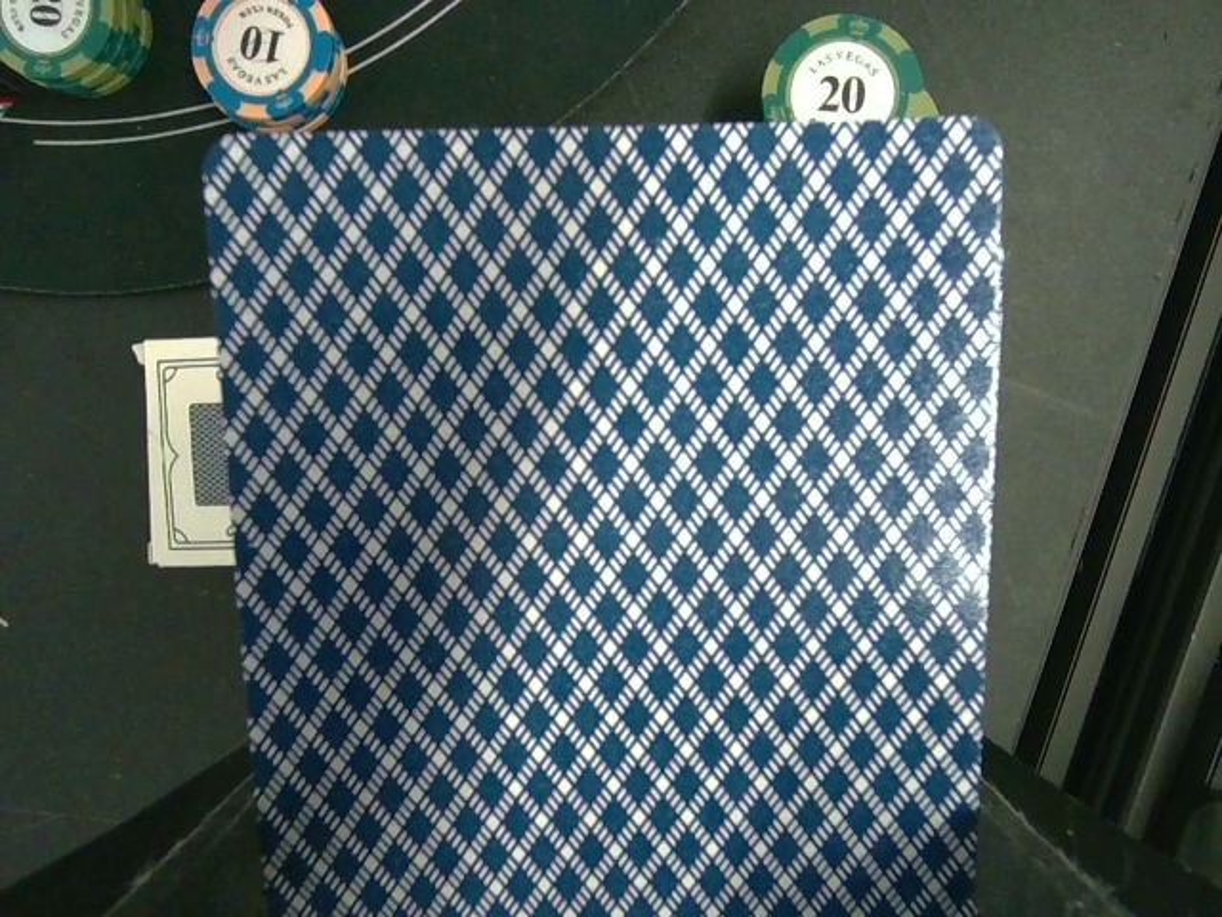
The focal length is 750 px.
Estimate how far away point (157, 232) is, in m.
0.22
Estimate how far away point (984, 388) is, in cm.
6.1
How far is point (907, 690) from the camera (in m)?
0.06
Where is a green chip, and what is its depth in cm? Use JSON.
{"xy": [846, 67], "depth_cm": 18.5}
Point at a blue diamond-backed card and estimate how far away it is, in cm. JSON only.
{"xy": [613, 415], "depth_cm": 6.1}
